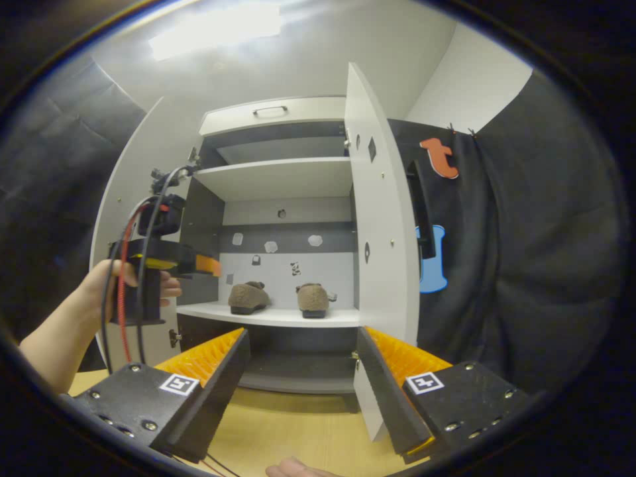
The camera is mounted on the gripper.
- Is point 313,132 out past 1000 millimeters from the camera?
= Nope
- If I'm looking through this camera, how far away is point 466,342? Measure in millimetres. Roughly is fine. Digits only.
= 711
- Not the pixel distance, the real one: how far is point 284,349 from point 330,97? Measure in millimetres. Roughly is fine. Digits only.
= 1010
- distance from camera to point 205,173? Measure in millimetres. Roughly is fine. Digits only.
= 558
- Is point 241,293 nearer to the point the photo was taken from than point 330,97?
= Yep
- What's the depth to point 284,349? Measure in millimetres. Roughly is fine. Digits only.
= 629
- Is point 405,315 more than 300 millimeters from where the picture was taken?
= Nope
